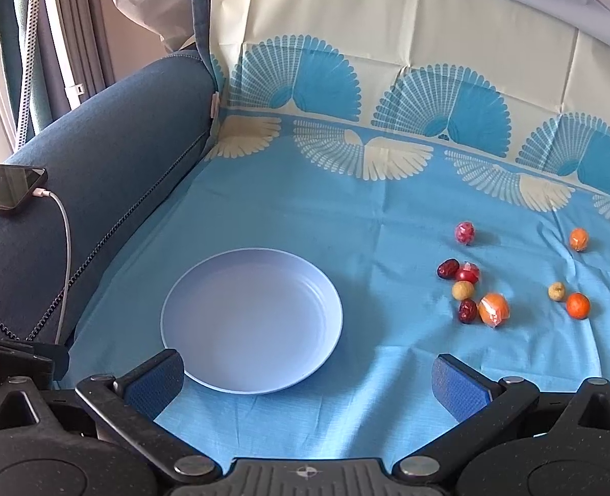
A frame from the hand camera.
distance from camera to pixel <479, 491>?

I'd estimate 5 centimeters.

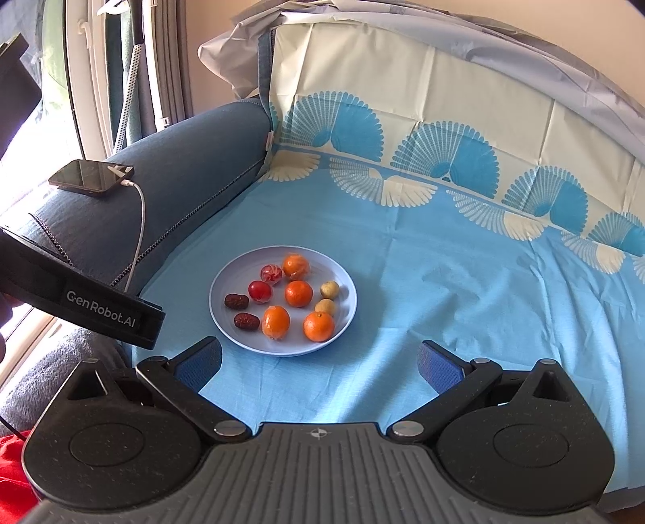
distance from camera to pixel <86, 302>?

I'd estimate 9 centimeters.

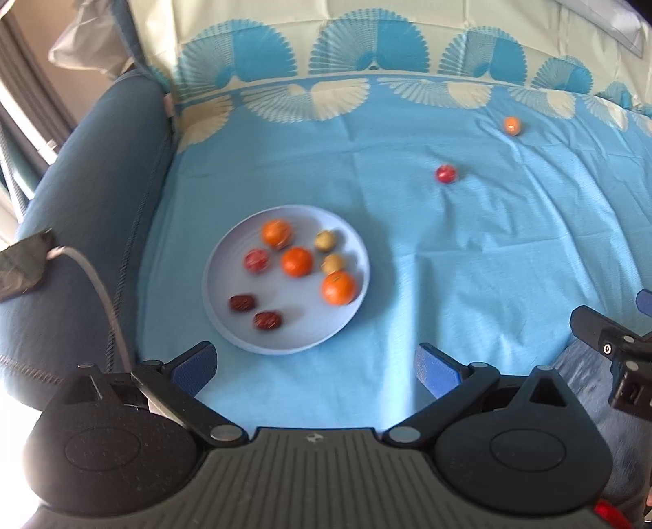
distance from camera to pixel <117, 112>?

I'd estimate 41 centimeters.

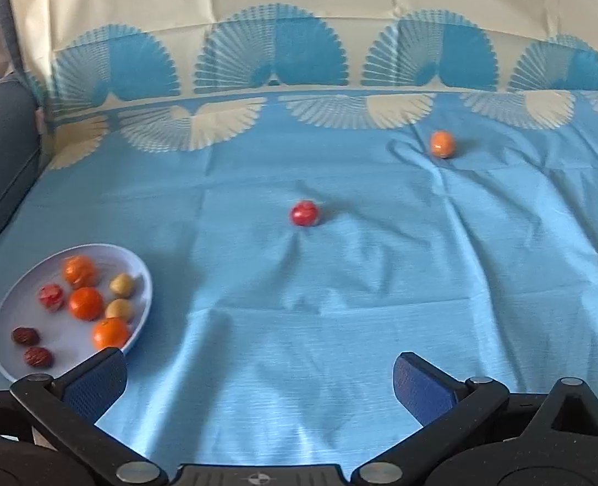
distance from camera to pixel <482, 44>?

I'd estimate 66 centimeters.

